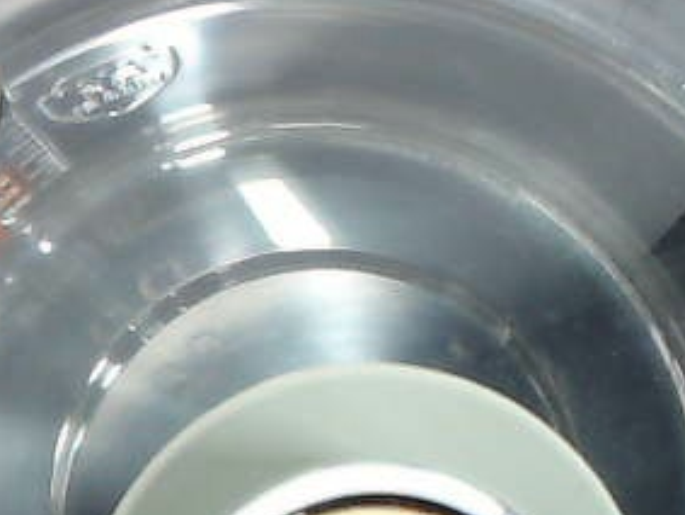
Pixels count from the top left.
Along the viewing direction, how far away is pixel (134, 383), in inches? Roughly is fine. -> ~10 in
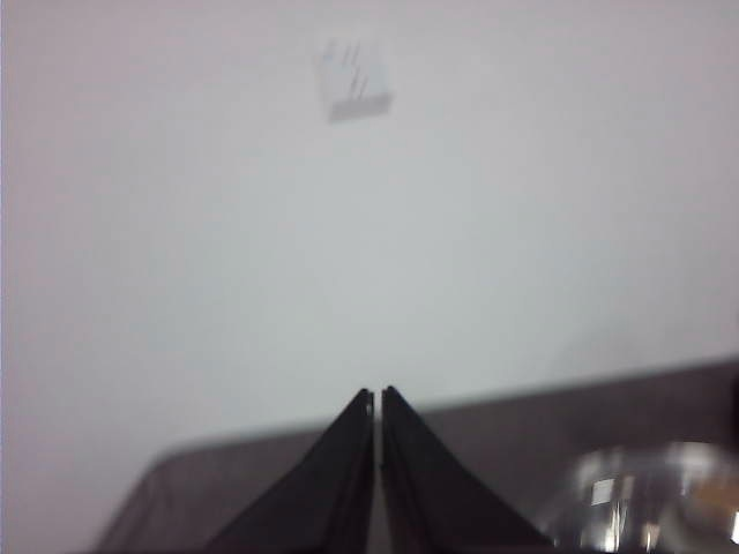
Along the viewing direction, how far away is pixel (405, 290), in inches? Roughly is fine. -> ~30 in
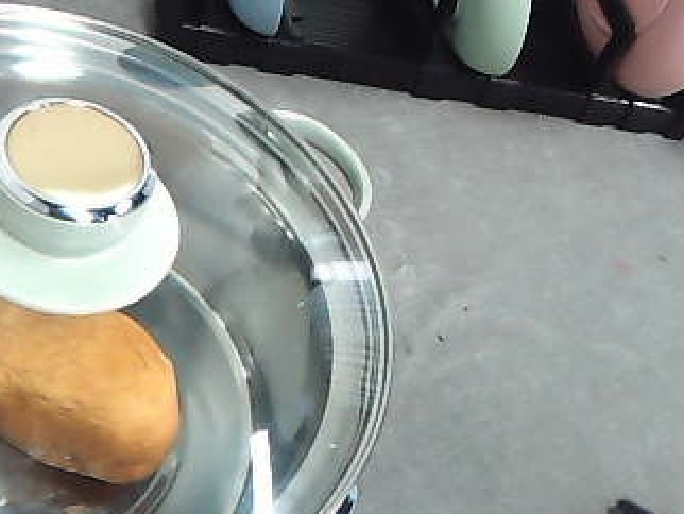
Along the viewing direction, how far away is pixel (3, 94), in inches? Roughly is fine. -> ~15 in
